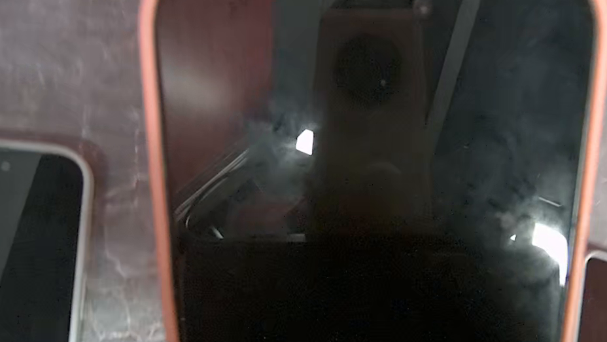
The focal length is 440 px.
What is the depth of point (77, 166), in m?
0.187
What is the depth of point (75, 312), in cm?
18.0
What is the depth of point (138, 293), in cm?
19.9
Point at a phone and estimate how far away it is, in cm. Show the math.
Location: (320, 240)
Edges: (158, 258), (577, 258)
Size in the image = 577 - 158 = 419 px
Real size ~ 7.5 cm
Distance = focal length * real size / size in the image = 440 * 7.5 / 419 = 7.9 cm
